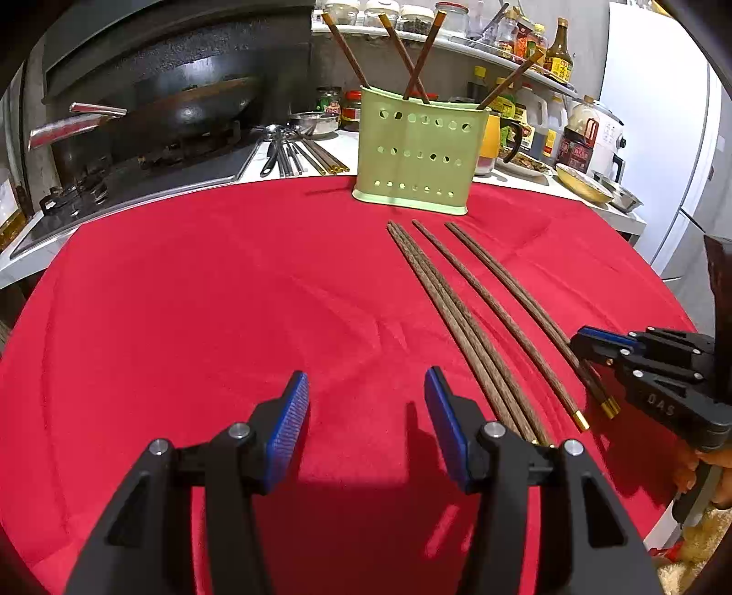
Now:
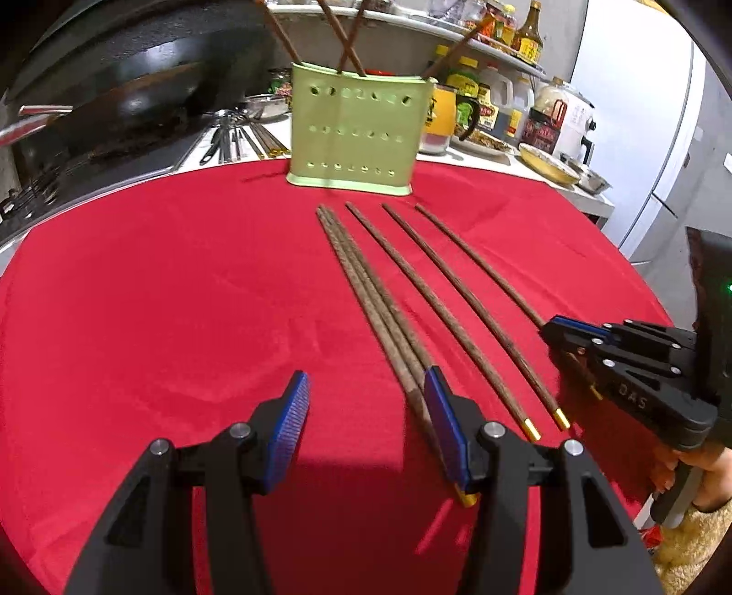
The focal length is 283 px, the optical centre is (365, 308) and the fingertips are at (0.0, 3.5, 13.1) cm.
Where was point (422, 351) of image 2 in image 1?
[493, 351]
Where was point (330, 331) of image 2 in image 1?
[400, 336]
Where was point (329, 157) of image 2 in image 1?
[395, 177]
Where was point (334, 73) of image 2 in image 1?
[401, 99]
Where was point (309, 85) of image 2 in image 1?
[377, 109]
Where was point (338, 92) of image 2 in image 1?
[404, 117]
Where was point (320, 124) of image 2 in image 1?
[387, 146]
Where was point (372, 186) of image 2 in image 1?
[432, 206]
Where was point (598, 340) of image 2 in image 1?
[625, 350]
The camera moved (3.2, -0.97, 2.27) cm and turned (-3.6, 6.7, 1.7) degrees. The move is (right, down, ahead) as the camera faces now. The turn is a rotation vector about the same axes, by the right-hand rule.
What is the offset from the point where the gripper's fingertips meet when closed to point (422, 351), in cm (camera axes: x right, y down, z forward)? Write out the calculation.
Same point in image 1: (493, 351)
Lens distortion: too large to triangulate
Estimated depth: about 16.0 cm
Right of the camera = (x - centre x) * depth / focal length = (422 - 365) * 16.0 / 283 = 3.2 cm
Down from the camera = (y - centre y) * depth / focal length = (351 - 308) * 16.0 / 283 = 2.4 cm
From the fingertips = (right, down, depth) - fingertips = (3.2, 2.4, 16.0) - (0.0, 3.5, 13.1) = (3.2, -1.1, 2.9) cm
Is that point where the fingertips would close? no
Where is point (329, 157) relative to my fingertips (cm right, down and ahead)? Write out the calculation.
Same point in image 1: (395, 177)
Lens distortion: too large to triangulate
Estimated depth: about 25.8 cm
Right of the camera: about -3.7 cm
Down from the camera: about -15.4 cm
From the fingertips = (right, down, depth) - fingertips = (-3.7, -15.4, 25.8) - (0.0, 3.5, 13.1) = (-3.7, -18.9, 12.7) cm
Is that point where the fingertips would close? no
